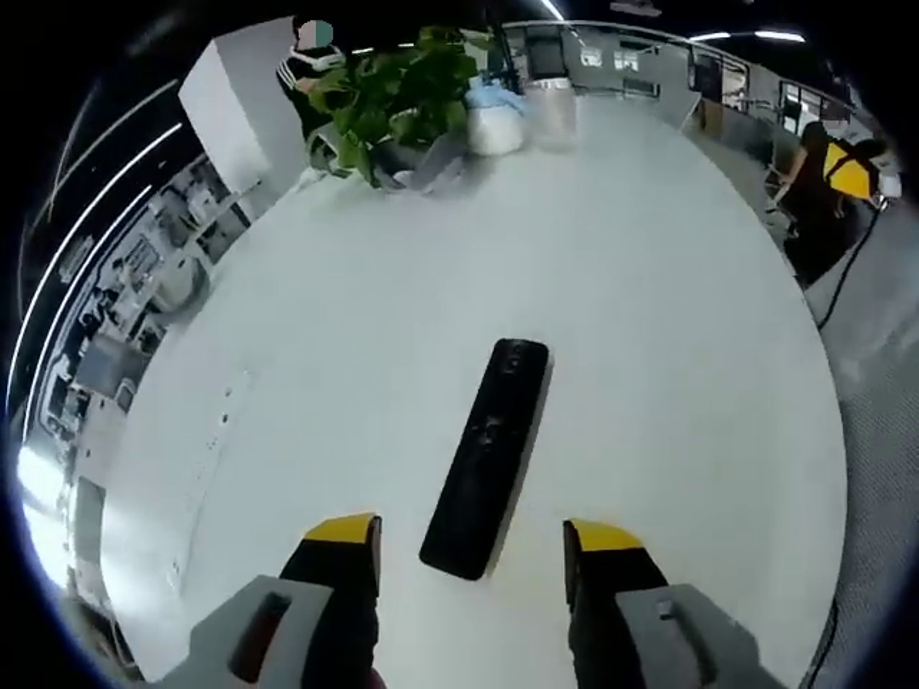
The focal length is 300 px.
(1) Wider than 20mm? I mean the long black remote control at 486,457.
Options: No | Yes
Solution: Yes
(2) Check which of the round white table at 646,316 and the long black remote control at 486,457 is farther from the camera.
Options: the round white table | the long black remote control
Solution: the round white table
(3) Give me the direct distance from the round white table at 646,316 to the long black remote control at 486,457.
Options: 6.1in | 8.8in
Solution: 6.1in
